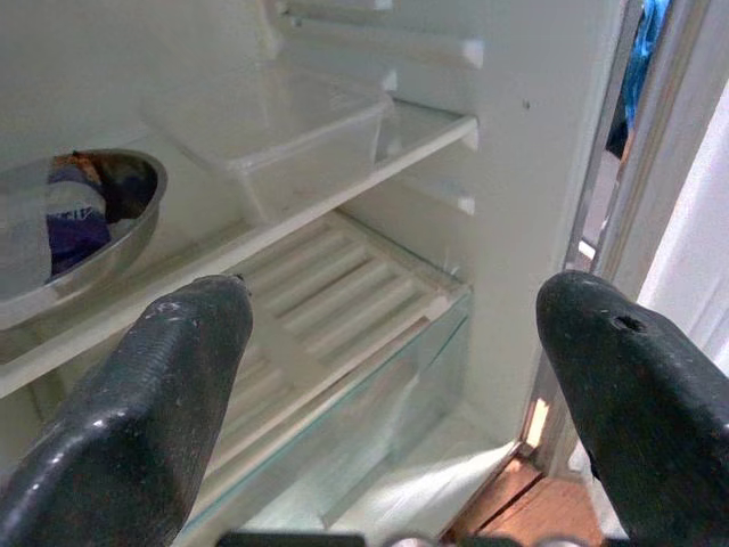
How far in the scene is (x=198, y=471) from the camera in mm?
79

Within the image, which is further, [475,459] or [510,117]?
[475,459]

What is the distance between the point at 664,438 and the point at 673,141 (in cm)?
26.0

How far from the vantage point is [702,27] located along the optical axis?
0.227m

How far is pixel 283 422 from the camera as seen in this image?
0.377 metres

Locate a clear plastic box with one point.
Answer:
(302, 130)

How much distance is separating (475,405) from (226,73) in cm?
48.7

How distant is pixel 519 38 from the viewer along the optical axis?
0.288 metres

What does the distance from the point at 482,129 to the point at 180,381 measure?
32.6 centimetres

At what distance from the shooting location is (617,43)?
25.7cm

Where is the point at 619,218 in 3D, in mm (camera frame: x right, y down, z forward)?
(171, -37, 316)

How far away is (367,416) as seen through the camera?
464mm

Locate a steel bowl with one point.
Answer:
[68,222]

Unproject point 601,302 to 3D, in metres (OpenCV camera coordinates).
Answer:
(0.041, 0.005, 0.080)

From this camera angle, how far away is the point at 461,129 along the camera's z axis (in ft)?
1.123

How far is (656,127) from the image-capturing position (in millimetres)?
267

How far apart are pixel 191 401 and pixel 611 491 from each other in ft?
0.233

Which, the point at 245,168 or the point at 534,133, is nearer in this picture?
the point at 245,168
